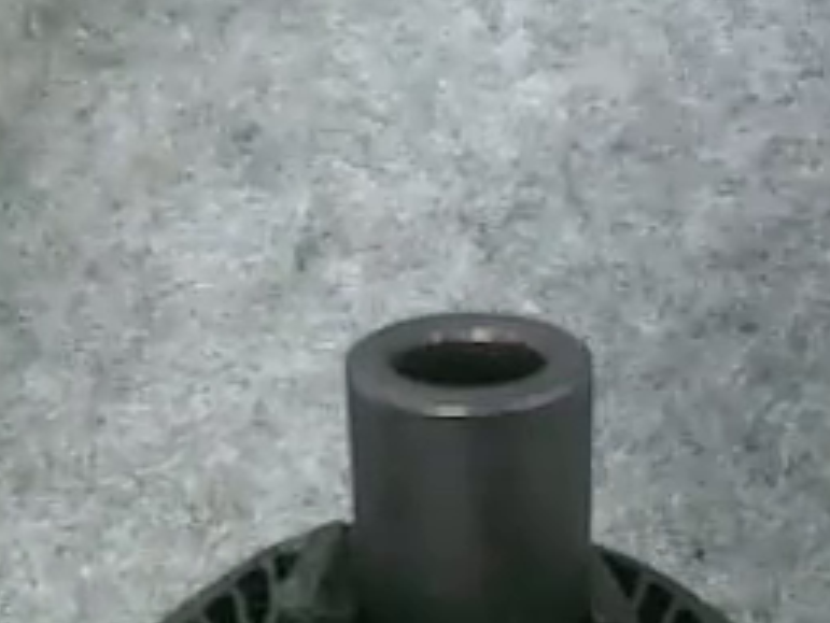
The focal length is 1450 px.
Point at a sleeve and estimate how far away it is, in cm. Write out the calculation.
Location: (473, 534)
Edge pixels: (356, 563), (589, 563)
Span in pixels = 589 - 356 = 233 px
Real span ≈ 1.9 cm
Distance = focal length * real span / span in pixels = 1450 * 1.9 / 233 = 11.8 cm
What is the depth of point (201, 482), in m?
0.24
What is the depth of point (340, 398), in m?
0.24
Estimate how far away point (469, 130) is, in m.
0.25
